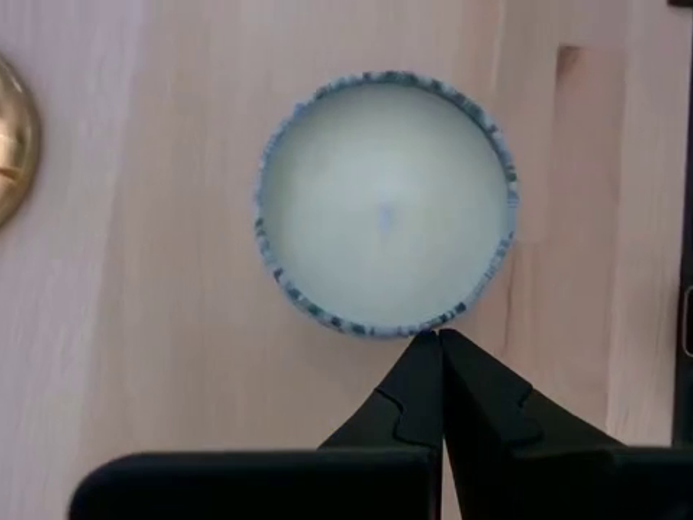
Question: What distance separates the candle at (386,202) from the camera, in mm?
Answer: Looks like 109 mm.

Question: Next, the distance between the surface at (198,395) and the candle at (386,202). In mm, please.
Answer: approx 80 mm

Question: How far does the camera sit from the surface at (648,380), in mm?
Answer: 282 mm or so.

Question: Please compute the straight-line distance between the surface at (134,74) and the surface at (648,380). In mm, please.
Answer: It comes to 320 mm.

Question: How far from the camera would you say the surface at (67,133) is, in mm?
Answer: Around 144 mm.

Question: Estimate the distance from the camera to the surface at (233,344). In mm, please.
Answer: Around 140 mm.

